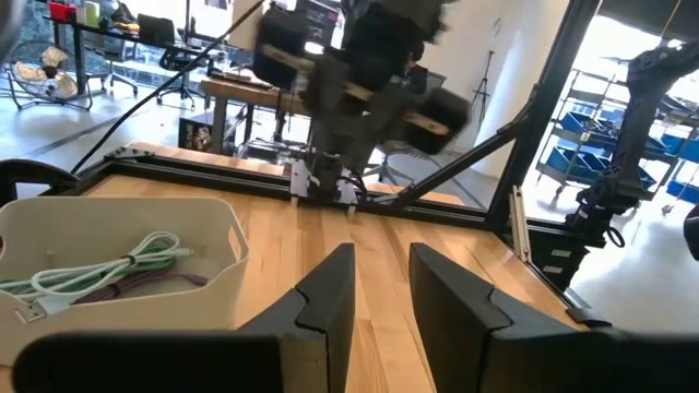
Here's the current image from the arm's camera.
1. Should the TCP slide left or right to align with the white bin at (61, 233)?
Left.
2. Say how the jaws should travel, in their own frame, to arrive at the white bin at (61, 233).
Left by 297 millimeters, down by 93 millimeters, forward by 215 millimeters.
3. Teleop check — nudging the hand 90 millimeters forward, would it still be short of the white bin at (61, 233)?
Yes.
